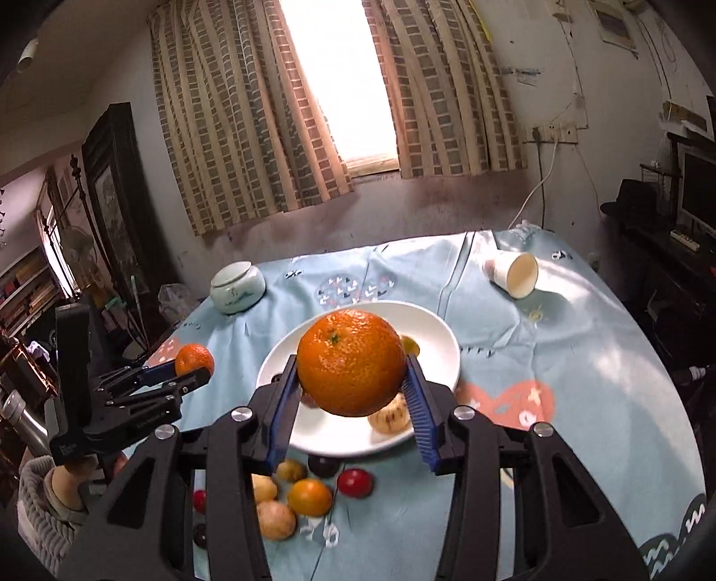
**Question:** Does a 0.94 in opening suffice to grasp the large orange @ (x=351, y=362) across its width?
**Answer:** No.

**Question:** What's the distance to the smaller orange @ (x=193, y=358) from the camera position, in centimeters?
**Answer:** ~23.0 cm.

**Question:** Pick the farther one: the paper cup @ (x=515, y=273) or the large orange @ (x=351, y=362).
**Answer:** The paper cup.

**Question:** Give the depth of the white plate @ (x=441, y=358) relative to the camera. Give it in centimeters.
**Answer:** ~31.5 cm.

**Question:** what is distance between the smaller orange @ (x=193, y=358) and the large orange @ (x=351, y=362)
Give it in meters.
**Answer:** ~0.211 m.

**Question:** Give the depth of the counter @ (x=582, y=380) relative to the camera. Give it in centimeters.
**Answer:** ~21.5 cm.

